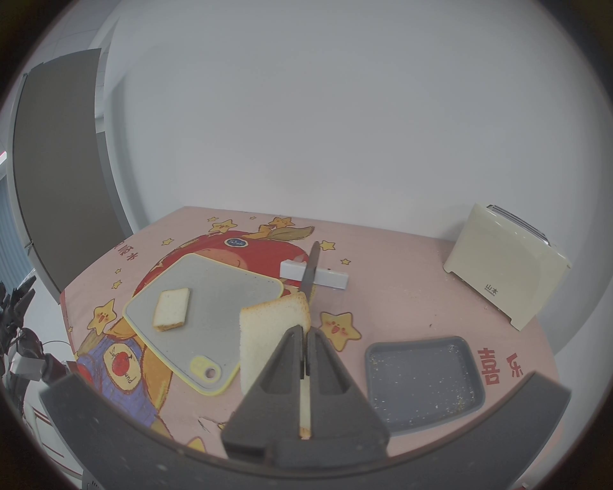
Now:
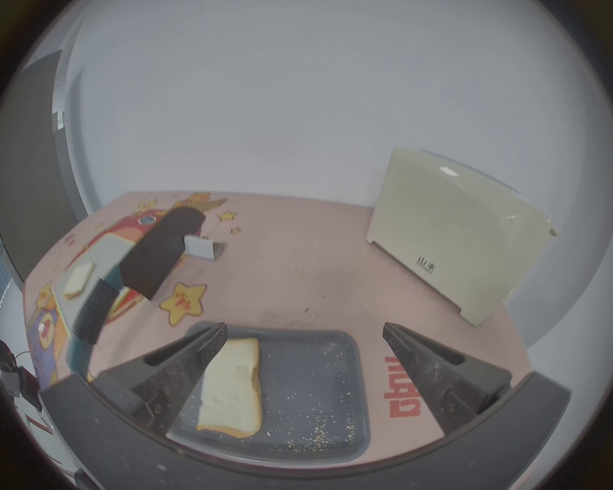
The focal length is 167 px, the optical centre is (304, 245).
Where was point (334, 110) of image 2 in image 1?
[416, 157]
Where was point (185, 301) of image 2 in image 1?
[339, 328]
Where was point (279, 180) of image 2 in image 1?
[362, 212]
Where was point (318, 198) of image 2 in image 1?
[393, 229]
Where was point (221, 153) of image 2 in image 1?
[307, 183]
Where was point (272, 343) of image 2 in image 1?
[419, 349]
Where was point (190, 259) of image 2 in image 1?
[321, 289]
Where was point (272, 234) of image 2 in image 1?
[378, 266]
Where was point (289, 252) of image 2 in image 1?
[399, 282]
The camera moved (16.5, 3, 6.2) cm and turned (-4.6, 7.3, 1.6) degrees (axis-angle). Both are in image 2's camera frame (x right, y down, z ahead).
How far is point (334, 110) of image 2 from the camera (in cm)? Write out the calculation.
Same point in image 1: (416, 157)
Lens distortion: too large to triangulate
Depth ≈ 29.6 cm
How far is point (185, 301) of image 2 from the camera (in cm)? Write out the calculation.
Same point in image 1: (339, 328)
Lens distortion: too large to triangulate
Depth ≈ 16.6 cm
